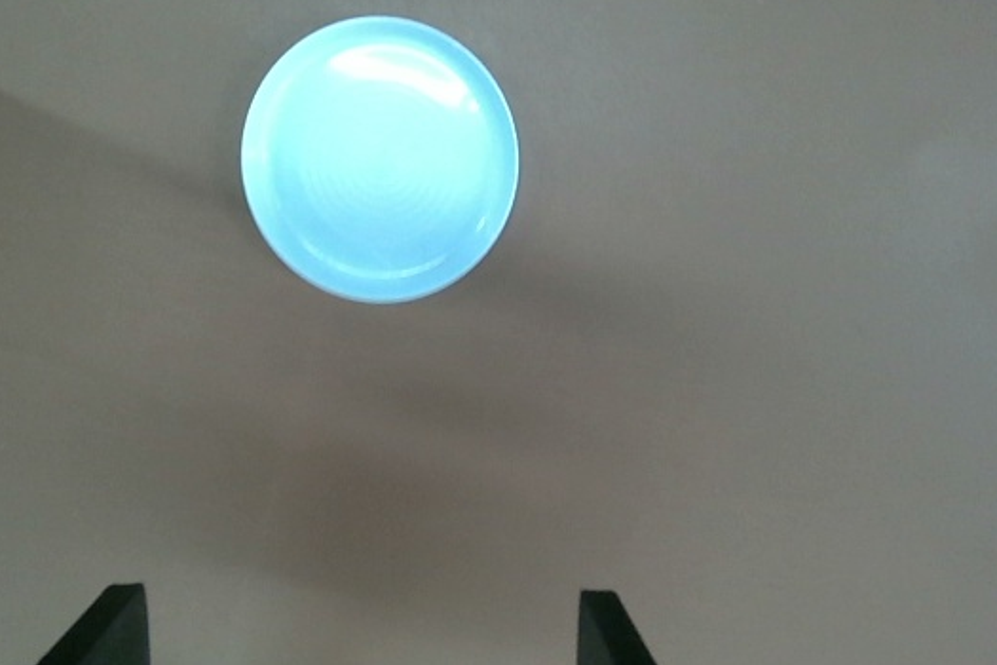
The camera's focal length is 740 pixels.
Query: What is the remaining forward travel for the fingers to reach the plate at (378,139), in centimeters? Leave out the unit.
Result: 35.4
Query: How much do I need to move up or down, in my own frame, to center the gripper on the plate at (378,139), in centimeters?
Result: 15.6 up
